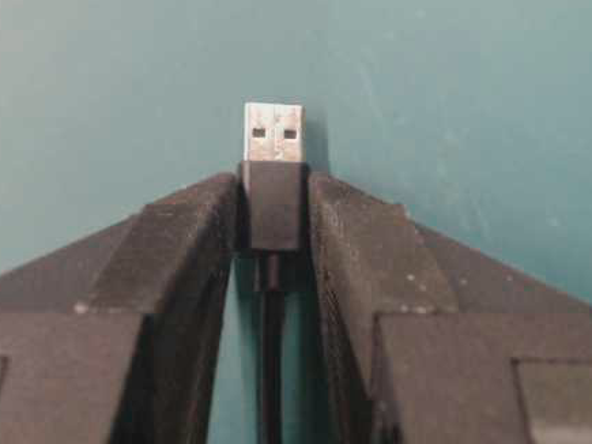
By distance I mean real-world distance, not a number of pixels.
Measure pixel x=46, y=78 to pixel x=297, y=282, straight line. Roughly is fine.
62 mm
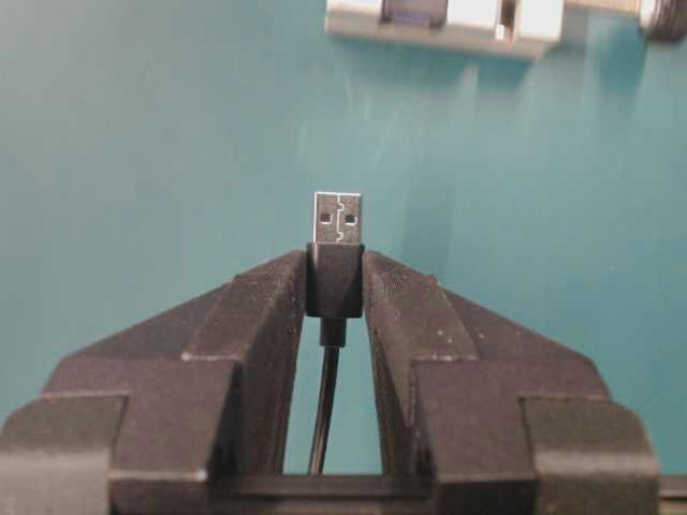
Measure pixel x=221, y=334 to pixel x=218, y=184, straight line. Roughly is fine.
99 mm
